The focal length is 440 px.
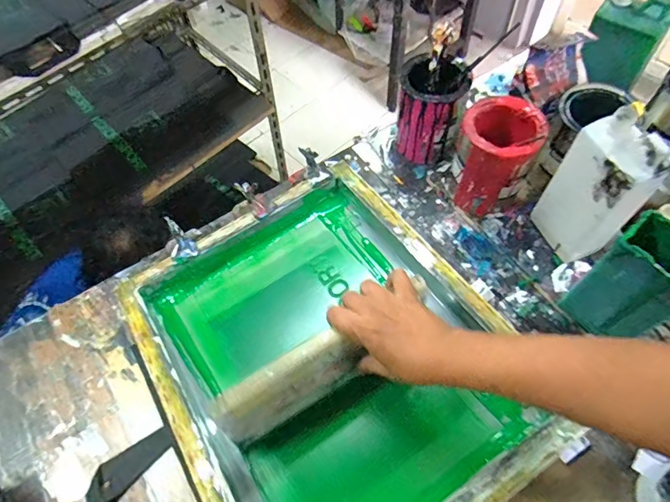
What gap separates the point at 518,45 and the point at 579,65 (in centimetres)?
178.6

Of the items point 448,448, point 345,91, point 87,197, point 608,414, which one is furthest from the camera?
point 345,91

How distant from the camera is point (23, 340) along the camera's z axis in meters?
0.68

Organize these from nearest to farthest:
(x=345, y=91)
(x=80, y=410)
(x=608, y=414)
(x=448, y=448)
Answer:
(x=608, y=414)
(x=448, y=448)
(x=80, y=410)
(x=345, y=91)

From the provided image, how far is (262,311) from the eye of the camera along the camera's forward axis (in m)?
0.66

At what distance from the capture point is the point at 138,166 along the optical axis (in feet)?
4.21

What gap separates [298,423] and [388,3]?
1.87 metres

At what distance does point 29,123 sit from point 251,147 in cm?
86.2

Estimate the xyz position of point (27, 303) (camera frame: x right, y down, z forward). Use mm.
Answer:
(-718, 122, 1036)

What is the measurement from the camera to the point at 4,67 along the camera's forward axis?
0.93m

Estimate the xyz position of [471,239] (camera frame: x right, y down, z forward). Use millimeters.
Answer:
(213, -18, 695)

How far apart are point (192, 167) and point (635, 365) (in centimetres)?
119.6

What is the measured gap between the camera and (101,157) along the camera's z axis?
49.98 inches

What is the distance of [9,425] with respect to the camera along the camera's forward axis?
24.37 inches

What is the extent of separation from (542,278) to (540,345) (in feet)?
0.97

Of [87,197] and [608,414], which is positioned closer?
[608,414]

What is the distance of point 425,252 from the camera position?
617 mm

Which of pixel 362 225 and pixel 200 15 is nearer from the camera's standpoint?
pixel 362 225

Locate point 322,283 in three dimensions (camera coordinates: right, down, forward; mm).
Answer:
(-18, 48, 663)

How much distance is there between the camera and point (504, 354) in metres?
0.40

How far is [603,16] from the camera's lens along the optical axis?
649 mm

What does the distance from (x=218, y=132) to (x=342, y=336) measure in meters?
1.06

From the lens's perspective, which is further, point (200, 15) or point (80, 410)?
point (200, 15)
